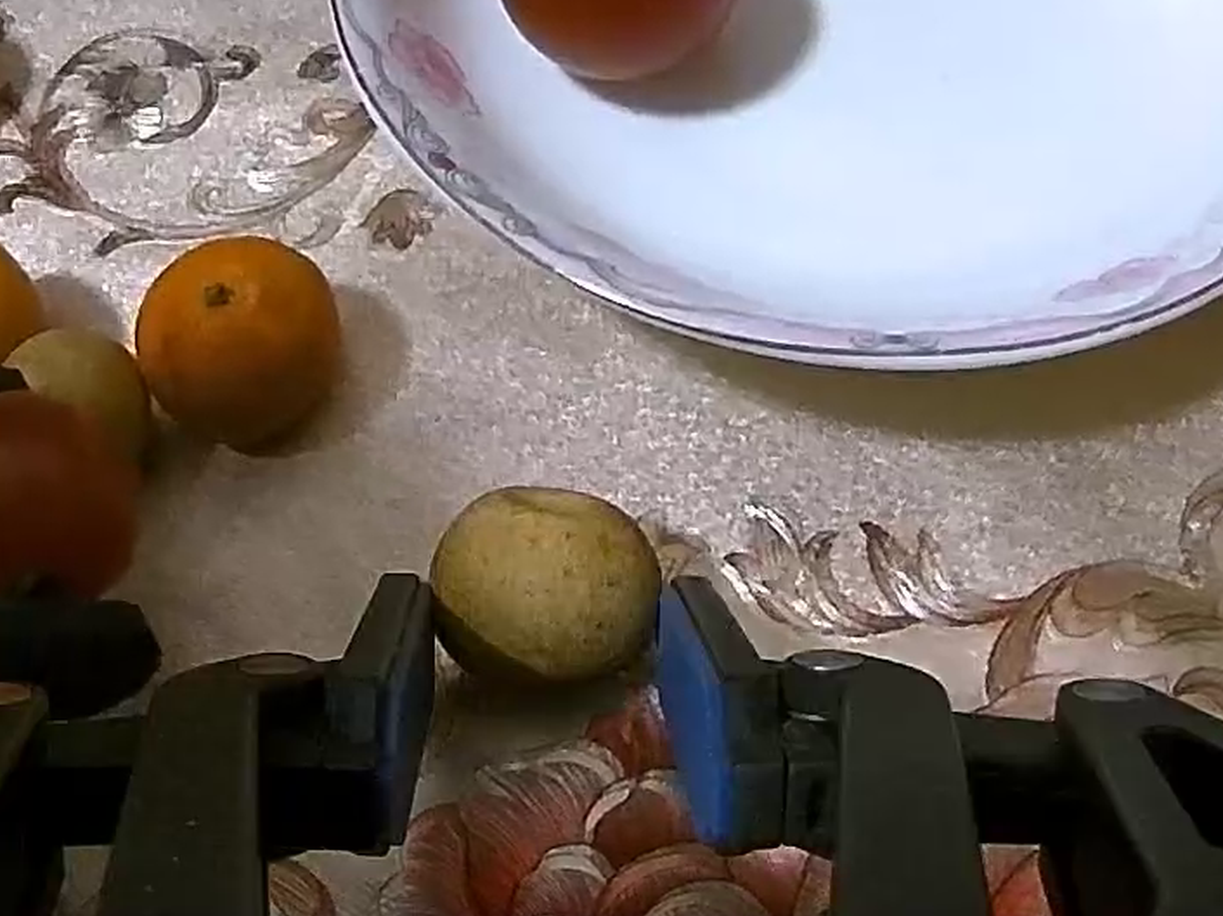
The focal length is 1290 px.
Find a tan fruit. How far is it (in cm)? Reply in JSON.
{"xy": [543, 580], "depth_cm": 14.4}
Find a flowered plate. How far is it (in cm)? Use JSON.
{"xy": [1067, 187], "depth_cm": 19.9}
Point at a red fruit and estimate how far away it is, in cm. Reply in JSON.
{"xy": [37, 494], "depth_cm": 14.4}
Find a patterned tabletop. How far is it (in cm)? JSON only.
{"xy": [981, 464], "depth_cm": 18.4}
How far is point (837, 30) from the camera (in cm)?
22.5
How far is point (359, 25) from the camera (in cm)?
20.1
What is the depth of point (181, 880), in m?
0.066
